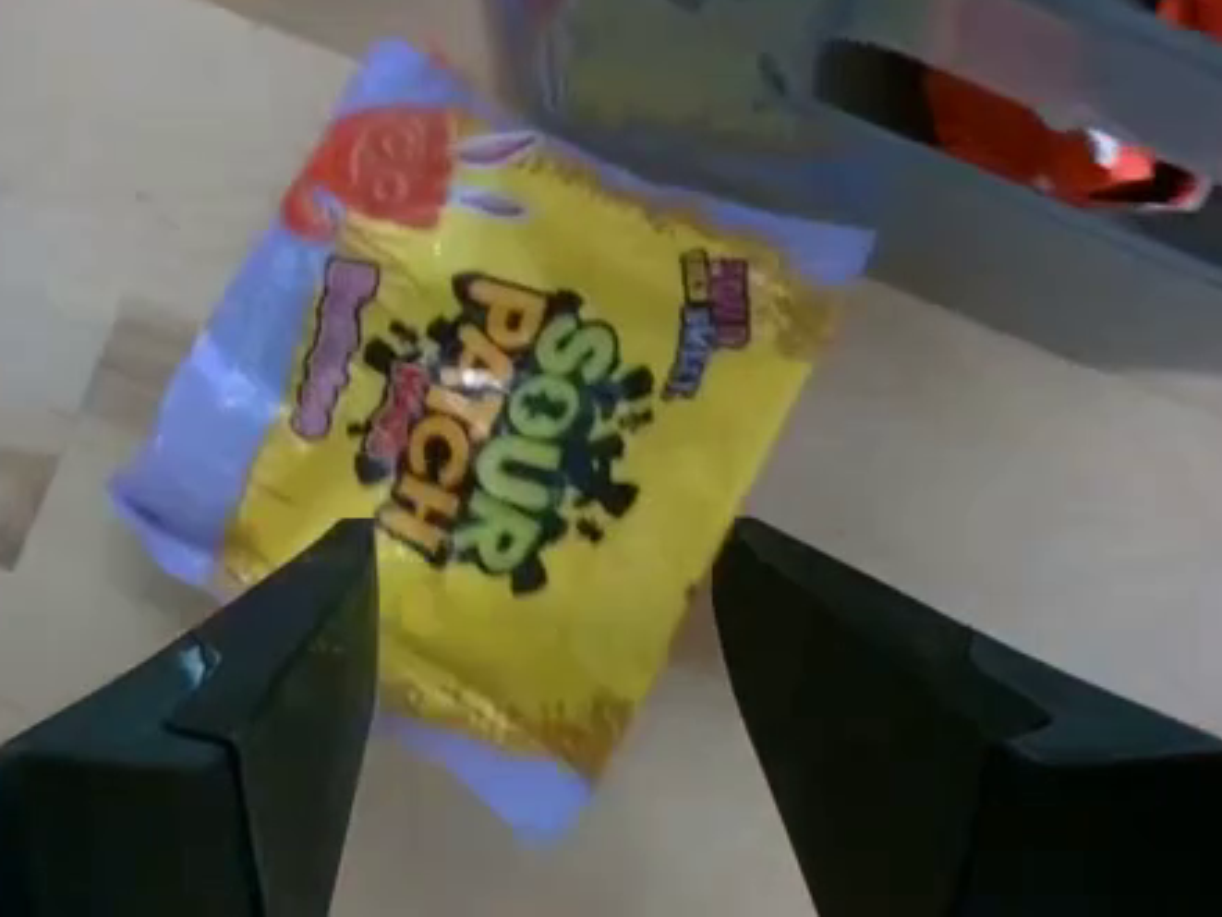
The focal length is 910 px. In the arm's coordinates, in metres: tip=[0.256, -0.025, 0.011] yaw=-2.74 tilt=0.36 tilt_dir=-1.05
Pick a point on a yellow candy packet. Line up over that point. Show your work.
Yellow candy packet: pixel (500, 364)
Where the gripper would land: (574, 562)
Gap right in the picture ≈ -0.009 m
Gap up in the picture ≈ 0.025 m
Picture right, in the arm's axes = (cos(yaw), sin(yaw)) = (cos(-2.74), sin(-2.74)) = (-0.920, -0.391)
Picture up, in the arm's axes = (-sin(yaw), cos(yaw)) = (0.391, -0.920)
Move = gap right × picture right + gap up × picture up = -0.009 × (-0.920, -0.391) + 0.025 × (0.391, -0.920) = (0.018, -0.019) m
New position = tip + move = (0.256, -0.025) + (0.018, -0.019) = (0.274, -0.044) m
Distance to move = √(0.018² + (-0.019)²) = 0.026 m
Already lined up (within 0.02 m)? 0.026 ≥ 0.02, so no
